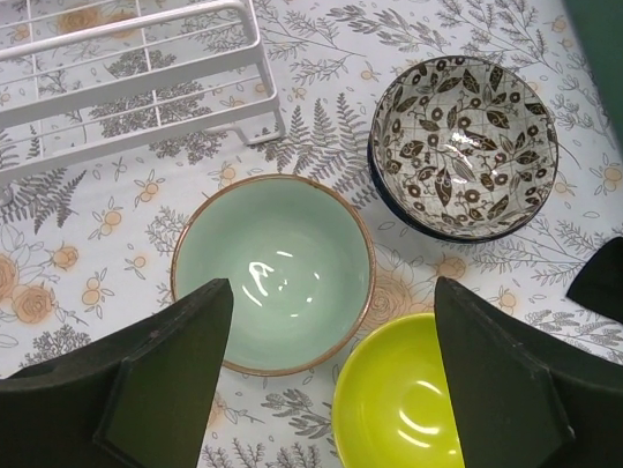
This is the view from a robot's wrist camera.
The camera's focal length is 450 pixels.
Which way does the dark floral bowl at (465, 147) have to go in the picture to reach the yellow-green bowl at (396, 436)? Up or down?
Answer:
down
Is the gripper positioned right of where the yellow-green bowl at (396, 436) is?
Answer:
No.
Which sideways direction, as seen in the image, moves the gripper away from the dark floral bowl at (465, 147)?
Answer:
left
